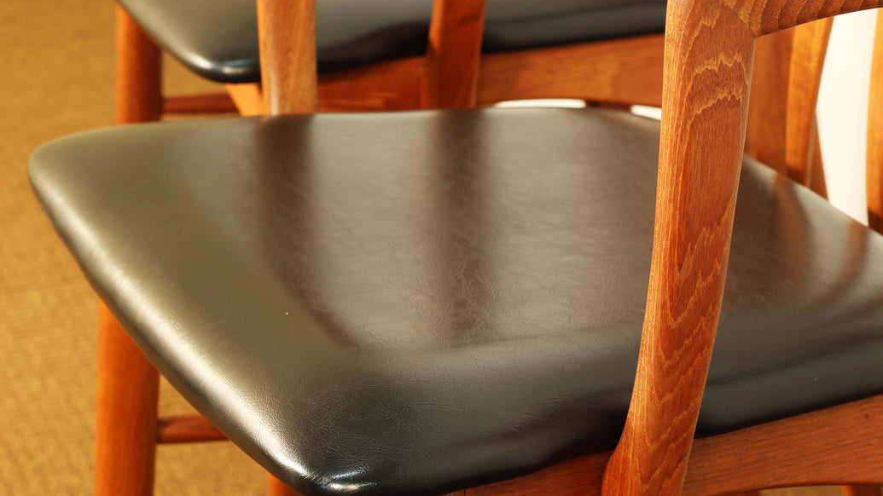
Figure out whether the black vinyl seat cushion at pixel (459,285) or the chair front leg at pixel (124,415) is nearer the camera. Answer: It's the black vinyl seat cushion.
For a two-finger grasp, how wide is the chair front leg at pixel (124,415)? Measure in centimetres. Answer: Around 3.7 centimeters across.
